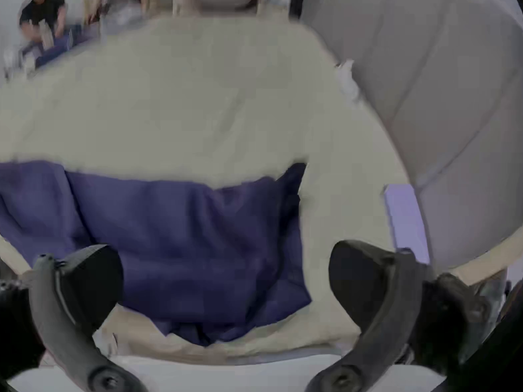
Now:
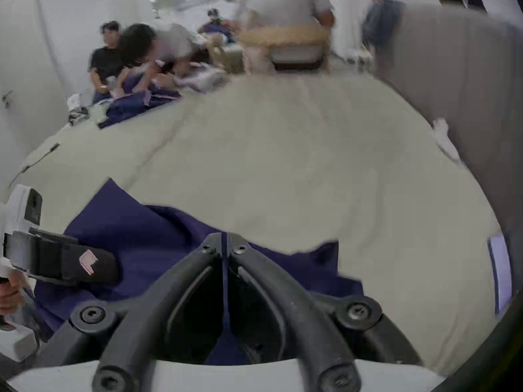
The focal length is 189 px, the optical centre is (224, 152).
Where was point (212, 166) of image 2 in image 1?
[99, 98]
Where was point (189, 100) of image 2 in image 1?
[104, 46]
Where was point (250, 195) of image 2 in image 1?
[118, 115]
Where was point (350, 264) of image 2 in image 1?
[178, 166]
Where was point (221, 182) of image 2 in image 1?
[101, 108]
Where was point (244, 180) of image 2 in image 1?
[117, 105]
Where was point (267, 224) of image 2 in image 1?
[122, 135]
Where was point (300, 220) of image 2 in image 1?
[147, 130]
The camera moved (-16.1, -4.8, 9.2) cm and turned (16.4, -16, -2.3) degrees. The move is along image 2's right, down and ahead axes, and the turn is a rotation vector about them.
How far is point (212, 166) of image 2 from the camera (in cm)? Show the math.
Match in image 1: (99, 98)
Lens distortion: too large to triangulate
Depth by eye ~ 40.3 cm
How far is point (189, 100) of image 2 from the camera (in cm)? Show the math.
Match in image 1: (104, 46)
Lens distortion: too large to triangulate
Depth by eye ~ 80.1 cm
